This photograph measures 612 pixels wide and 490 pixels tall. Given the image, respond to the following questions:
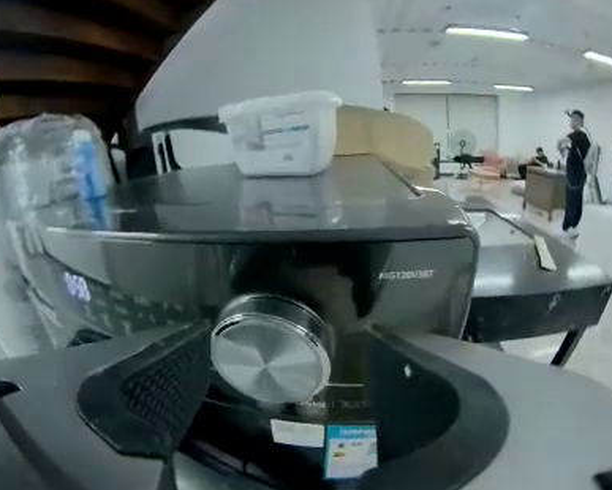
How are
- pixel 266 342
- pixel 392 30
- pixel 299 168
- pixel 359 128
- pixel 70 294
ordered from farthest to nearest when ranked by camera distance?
1. pixel 392 30
2. pixel 359 128
3. pixel 299 168
4. pixel 70 294
5. pixel 266 342

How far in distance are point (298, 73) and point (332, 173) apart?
57.13 inches

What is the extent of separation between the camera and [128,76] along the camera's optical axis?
116.0cm

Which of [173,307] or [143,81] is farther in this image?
[143,81]

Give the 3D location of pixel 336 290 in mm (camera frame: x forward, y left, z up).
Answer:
(113, -14, -21)

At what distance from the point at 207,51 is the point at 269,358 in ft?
5.956

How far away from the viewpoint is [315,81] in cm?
132.5

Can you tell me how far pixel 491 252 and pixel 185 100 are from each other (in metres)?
1.903

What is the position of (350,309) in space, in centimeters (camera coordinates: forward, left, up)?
(11.6, -2.1, -3.1)

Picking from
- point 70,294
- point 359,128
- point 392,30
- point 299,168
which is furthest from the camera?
point 392,30

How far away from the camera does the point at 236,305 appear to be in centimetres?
12.3

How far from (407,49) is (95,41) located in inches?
178.07

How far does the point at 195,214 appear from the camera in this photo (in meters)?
0.125

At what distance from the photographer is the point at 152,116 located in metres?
1.423

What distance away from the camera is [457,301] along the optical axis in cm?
11.2

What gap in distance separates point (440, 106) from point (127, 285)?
6734 mm

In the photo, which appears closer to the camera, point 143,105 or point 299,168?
point 299,168

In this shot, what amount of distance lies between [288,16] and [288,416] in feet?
5.958

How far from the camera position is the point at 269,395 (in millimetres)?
126

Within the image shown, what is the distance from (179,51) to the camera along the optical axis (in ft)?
3.835

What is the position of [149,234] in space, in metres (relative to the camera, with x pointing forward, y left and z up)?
(0.106, 0.079, 0.003)

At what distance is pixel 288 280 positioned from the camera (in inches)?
4.50

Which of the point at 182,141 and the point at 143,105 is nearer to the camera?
the point at 182,141
